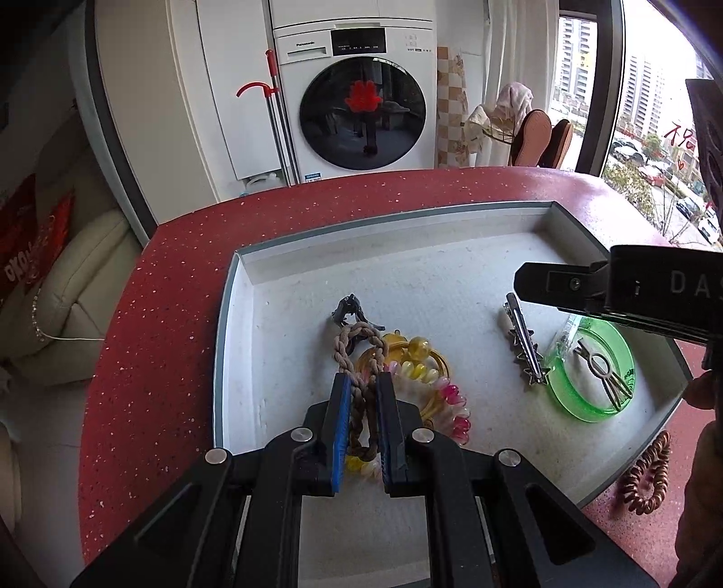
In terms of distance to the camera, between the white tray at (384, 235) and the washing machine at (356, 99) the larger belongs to the washing machine.
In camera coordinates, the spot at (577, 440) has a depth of 11.4 centimeters.
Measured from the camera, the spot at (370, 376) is 13.0 centimeters away.
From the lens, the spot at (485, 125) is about 75.4 centimeters away.
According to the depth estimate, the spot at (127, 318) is 20.7 centimeters from the camera.
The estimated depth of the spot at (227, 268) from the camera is 23.3 centimeters.
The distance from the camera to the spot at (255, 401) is 14.9 centimeters.
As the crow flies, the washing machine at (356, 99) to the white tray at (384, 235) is 97.0 centimeters.
